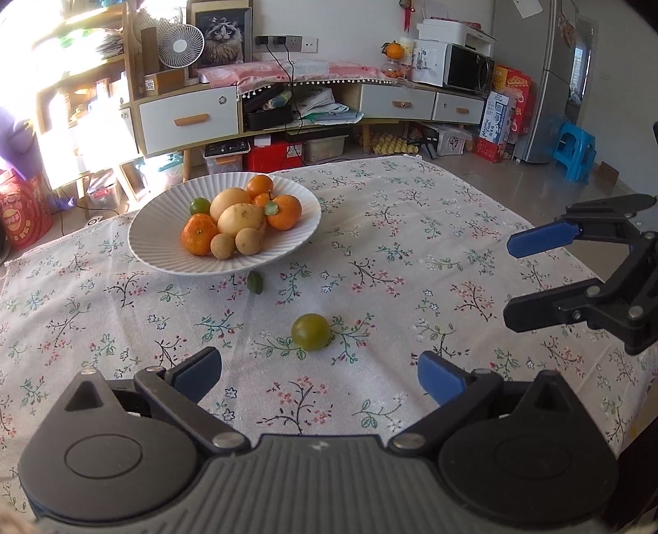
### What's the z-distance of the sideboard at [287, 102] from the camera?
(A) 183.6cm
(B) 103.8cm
B

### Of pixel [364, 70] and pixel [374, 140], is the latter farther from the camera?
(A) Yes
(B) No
A

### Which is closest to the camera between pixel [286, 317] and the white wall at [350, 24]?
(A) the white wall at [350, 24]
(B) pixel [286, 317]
B

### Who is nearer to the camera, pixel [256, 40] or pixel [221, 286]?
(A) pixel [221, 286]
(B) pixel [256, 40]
A

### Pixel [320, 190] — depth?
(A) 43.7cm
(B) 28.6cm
A

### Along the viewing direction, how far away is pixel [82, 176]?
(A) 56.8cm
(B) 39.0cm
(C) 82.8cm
C

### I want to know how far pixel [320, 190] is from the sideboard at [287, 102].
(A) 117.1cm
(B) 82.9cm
B

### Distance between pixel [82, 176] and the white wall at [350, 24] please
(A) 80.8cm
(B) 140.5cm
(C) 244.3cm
B

